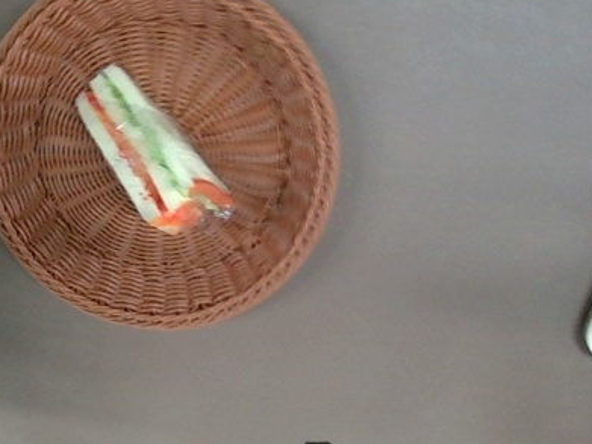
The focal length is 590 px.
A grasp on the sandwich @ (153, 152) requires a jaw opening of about 6 cm.
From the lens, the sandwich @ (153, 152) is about 42 cm away.
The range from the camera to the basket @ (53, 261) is 52 cm.
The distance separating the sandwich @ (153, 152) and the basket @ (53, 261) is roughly 16 cm.
